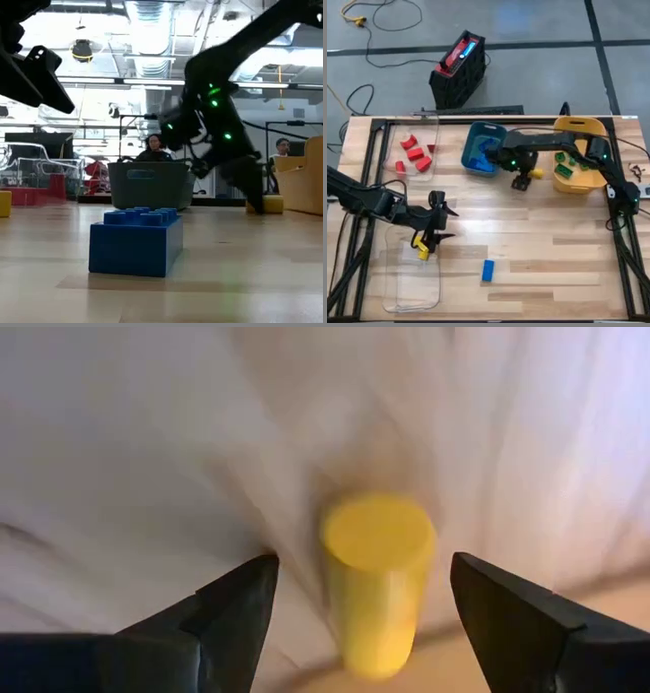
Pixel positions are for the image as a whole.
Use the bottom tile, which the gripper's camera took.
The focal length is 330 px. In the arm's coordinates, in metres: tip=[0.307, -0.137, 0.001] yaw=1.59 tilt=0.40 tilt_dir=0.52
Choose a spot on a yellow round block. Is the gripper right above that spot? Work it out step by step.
Yellow round block: at (376, 585)
Where the gripper would land: (361, 567)
Offset right in the image ≈ -0.001 m
Offset up in the image ≈ 0.011 m (measured parallel to the ground, though from here the point appears below the landing spot)
Image right, in the arm's axes = (cos(yaw), sin(yaw)) = (cos(1.59), sin(1.59)) = (-0.019, 1.000)
Image up, in the arm's axes = (-sin(yaw), cos(yaw)) = (-1.000, -0.019)
Move = offset right * image right + offset up * image up = -0.001 * (-0.019, 1.000) + 0.011 * (-1.000, -0.019) = (-0.011, -0.001) m
New position = tip + move = (0.307, -0.137) + (-0.011, -0.001) = (0.296, -0.138) m
Length of the move = sqrt((-0.011)^2 + (-0.001)^2) = 0.011 m
Lined up (within 0.02 m)? 0.011 < 0.02, so yes
